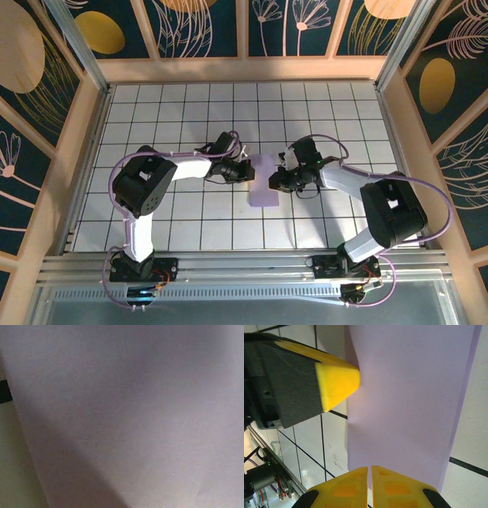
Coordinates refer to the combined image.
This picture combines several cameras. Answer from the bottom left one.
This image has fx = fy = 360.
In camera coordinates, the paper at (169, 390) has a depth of 10 centimeters.
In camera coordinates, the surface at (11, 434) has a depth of 7 centimeters.
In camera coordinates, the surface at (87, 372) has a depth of 8 centimeters.
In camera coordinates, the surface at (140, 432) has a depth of 9 centimeters.
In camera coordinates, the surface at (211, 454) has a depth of 11 centimeters.
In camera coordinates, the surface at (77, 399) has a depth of 8 centimeters.
